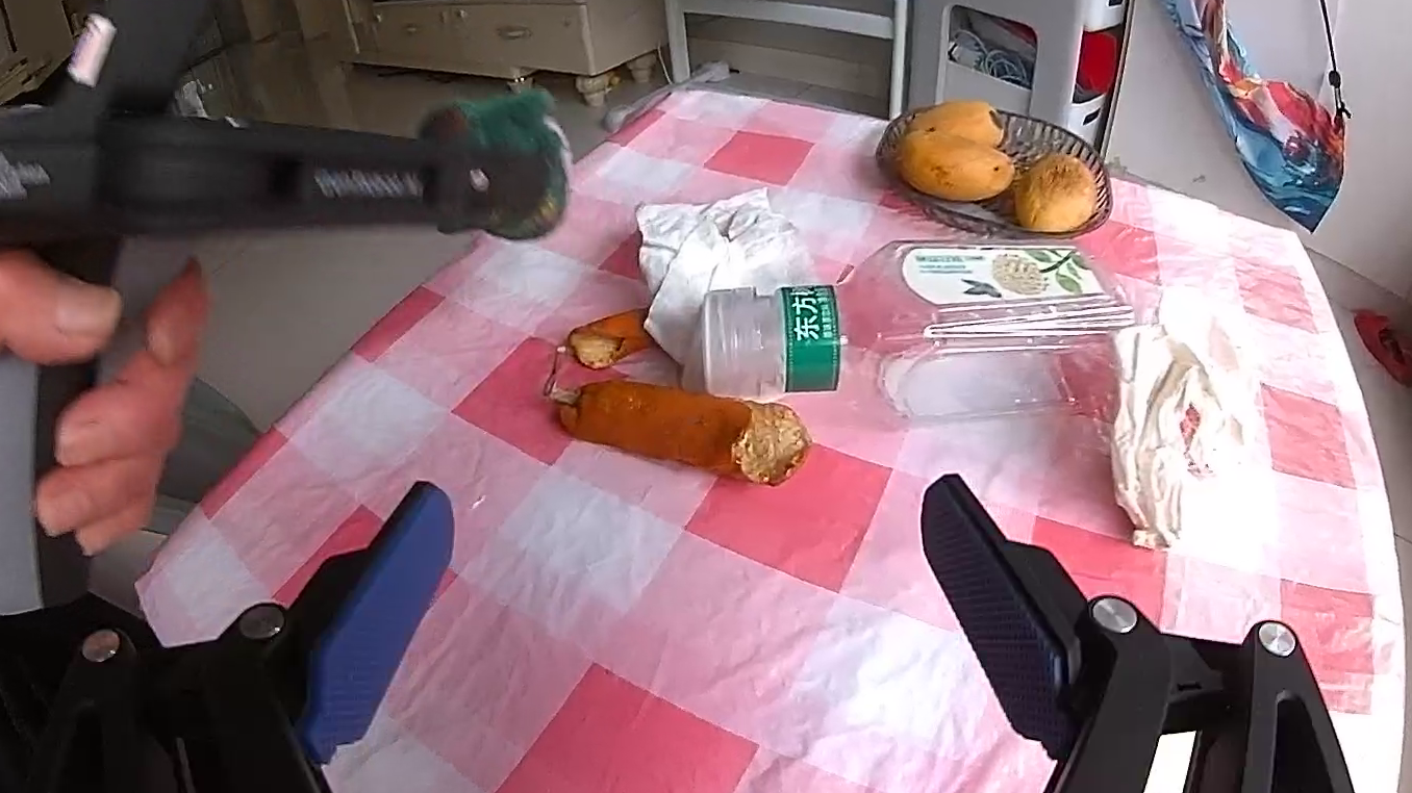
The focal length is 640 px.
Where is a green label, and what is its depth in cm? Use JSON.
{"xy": [805, 306], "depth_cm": 22.2}
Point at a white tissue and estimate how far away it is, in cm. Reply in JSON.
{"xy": [725, 245], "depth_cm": 28.6}
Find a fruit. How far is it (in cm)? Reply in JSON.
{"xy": [1054, 198], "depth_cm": 30.4}
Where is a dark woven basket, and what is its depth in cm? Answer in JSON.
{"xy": [1031, 136], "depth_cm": 36.8}
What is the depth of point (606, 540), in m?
0.210
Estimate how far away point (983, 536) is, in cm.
8.7
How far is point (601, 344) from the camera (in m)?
0.272
